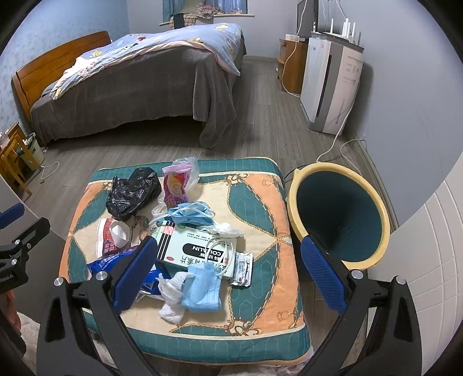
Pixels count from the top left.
If this photo were flipped top-to-bottom, which side of the blue packet located at (105, 264) would the mask located at (196, 213) be on: right or left? Answer in JSON.
Answer: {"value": "right"}
If a spotlight sweeping sideways lit the blue packet located at (105, 264) first and then the small packet located at (243, 260), which way was it moving, right or left? Answer in JSON.
Answer: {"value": "right"}
